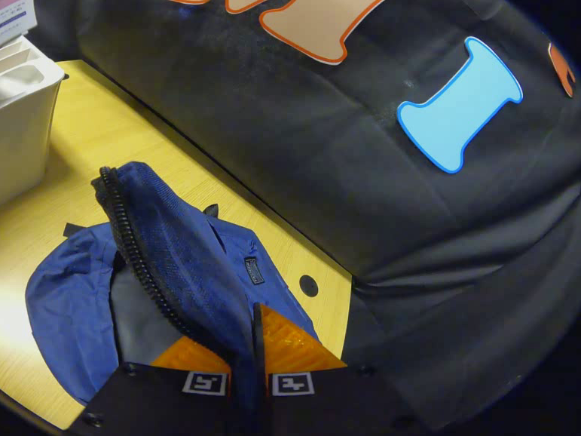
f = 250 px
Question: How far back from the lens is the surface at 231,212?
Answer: ~18.1 inches

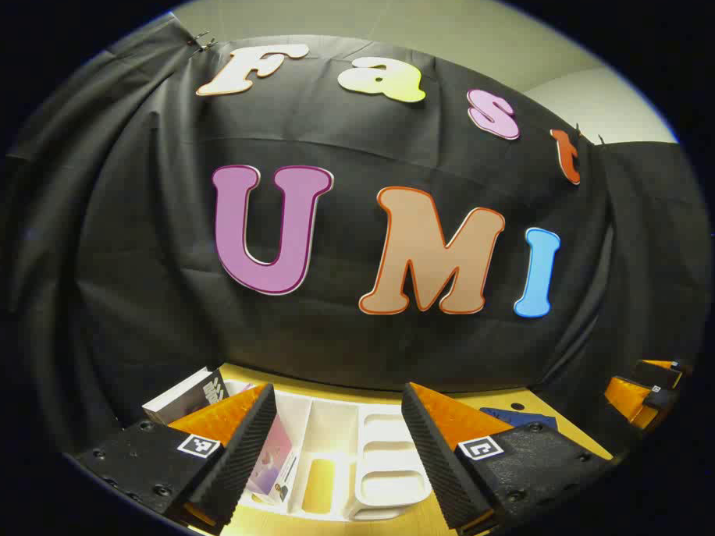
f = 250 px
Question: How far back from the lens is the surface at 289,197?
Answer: ~17.9 inches

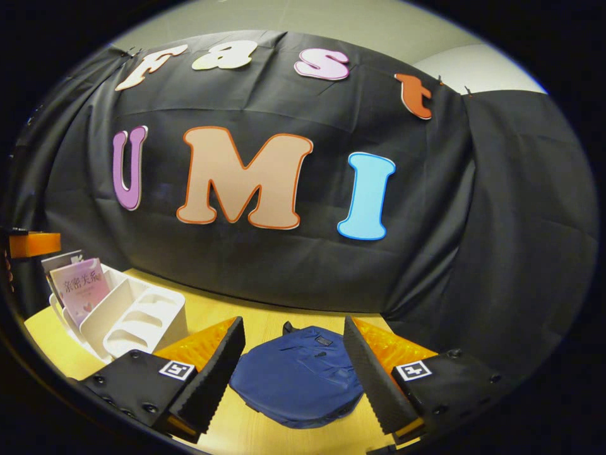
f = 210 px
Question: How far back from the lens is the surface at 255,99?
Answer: ~18.3 inches

